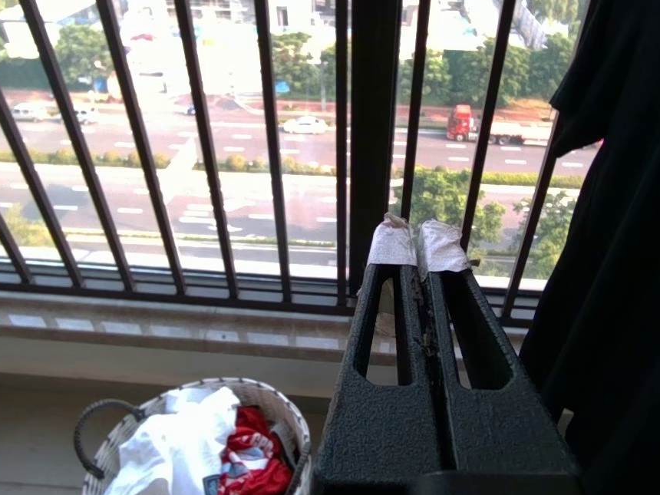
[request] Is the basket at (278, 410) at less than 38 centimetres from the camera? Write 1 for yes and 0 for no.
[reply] 0
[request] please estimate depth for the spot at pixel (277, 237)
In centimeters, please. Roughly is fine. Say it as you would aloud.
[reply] one hundred ten centimetres
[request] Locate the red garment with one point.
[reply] (255, 460)
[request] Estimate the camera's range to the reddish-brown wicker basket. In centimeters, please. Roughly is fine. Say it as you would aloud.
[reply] not in frame
